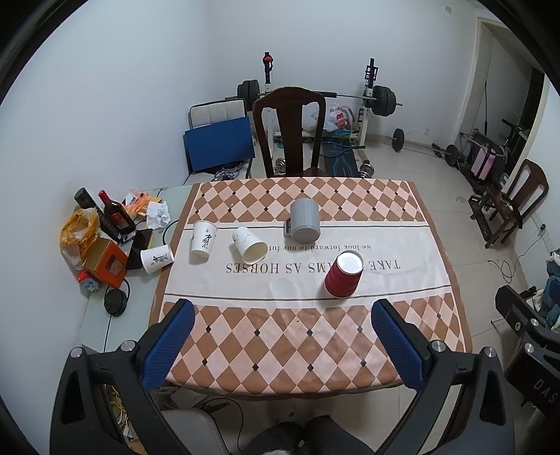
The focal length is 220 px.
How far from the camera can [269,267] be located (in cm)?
56.3

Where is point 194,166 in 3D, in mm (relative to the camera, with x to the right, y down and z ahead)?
(-591, -482, 1313)

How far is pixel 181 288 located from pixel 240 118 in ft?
3.76

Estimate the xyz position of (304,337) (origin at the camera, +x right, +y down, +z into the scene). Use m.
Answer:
(0.052, 0.227, 0.449)

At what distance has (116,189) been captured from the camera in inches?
25.40

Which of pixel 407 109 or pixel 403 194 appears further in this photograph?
pixel 407 109

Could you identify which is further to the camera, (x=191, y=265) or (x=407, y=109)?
(x=407, y=109)

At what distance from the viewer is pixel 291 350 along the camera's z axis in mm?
432

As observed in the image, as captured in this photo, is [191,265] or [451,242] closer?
[191,265]

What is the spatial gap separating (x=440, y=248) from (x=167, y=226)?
0.92 m

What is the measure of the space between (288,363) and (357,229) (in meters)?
0.43

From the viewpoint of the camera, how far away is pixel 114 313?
1.499 feet

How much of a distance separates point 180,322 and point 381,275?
21.44 inches

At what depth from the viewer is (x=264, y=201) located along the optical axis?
2.327ft

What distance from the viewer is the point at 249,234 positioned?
55.7 cm

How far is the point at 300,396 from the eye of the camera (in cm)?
38.9

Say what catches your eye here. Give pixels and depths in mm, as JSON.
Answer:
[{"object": "bottle", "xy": [116, 217], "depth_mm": 586}, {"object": "orange box", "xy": [105, 263], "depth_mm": 469}, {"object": "wooden chair", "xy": [289, 135], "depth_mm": 1137}, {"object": "grey mug", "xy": [305, 225], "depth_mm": 549}, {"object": "white paper cup", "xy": [249, 245], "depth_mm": 523}, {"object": "checked tablecloth", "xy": [280, 336], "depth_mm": 453}]

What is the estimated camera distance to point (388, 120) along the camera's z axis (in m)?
2.10
